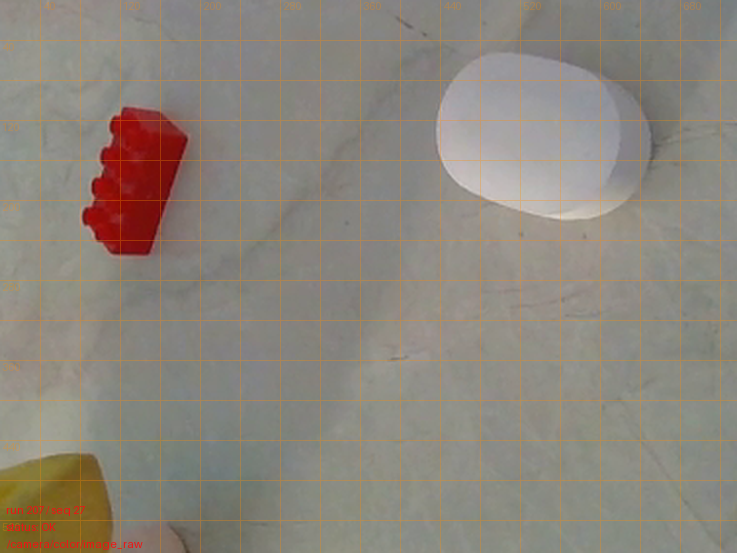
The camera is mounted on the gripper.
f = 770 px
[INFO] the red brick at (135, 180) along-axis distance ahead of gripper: 25.2cm
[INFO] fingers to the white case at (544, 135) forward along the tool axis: 11.8cm
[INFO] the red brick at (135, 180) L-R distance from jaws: 12.9cm to the left
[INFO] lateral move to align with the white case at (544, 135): 3.2cm to the right
